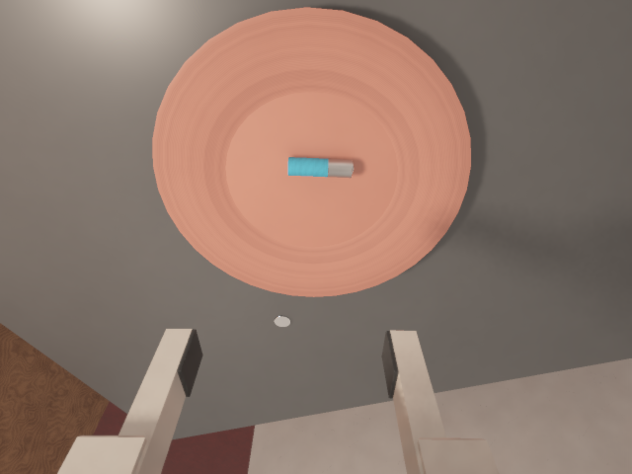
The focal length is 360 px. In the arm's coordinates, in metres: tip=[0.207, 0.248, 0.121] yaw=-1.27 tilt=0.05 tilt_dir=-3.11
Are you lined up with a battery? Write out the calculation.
Battery: pixel (320, 167)
Where the gripper would land: (306, 169)
Error right in the image ≈ 0.011 m
Error up in the image ≈ 0.001 m
Image right, in the arm's axes = (cos(yaw), sin(yaw)) = (cos(-1.27), sin(-1.27)) = (0.296, -0.955)
Image up, in the arm's axes = (-sin(yaw), cos(yaw)) = (0.955, 0.296)
Move = error right × image right + error up × image up = 0.011 × (0.296, -0.955) + 0.001 × (0.955, 0.296) = (0.004, -0.010) m
Target = tip + move = (0.207, 0.248) + (0.004, -0.010) = (0.211, 0.238) m
Distance to move = √(0.004² + (-0.010)²) = 0.011 m
Lined up (within 0.02 m)? 0.011 < 0.02, so yes
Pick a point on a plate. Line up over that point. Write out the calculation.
Plate: pixel (311, 112)
Where the gripper would land: (306, 169)
Error right in the image ≈ 0.004 m
Error up in the image ≈ 0.039 m
Image right, in the arm's axes = (cos(yaw), sin(yaw)) = (cos(-1.27), sin(-1.27)) = (0.296, -0.955)
Image up, in the arm's axes = (-sin(yaw), cos(yaw)) = (0.955, 0.296)
Move = error right × image right + error up × image up = 0.004 × (0.296, -0.955) + 0.039 × (0.955, 0.296) = (0.038, 0.008) m
Target = tip + move = (0.207, 0.248) + (0.038, 0.008) = (0.245, 0.256) m
Distance to move = √(0.038² + 0.008²) = 0.039 m
Already lined up (within 0.02 m)? 0.039 ≥ 0.02, so no
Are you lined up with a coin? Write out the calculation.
Coin: pixel (281, 321)
Where the gripper would land: (306, 169)
Error right in the image ≈ -0.030 m
Error up in the image ≈ -0.199 m
Image right, in the arm's axes = (cos(yaw), sin(yaw)) = (cos(-1.27), sin(-1.27)) = (0.296, -0.955)
Image up, in the arm's axes = (-sin(yaw), cos(yaw)) = (0.955, 0.296)
Move = error right × image right + error up × image up = -0.030 × (0.296, -0.955) + (-0.199) × (0.955, 0.296) = (-0.199, -0.030) m
Target = tip + move = (0.207, 0.248) + (-0.199, -0.030) = (0.008, 0.218) m
Distance to move = √((-0.199)² + (-0.030)²) = 0.201 m
Lined up (within 0.02 m)? 0.201 ≥ 0.02, so no
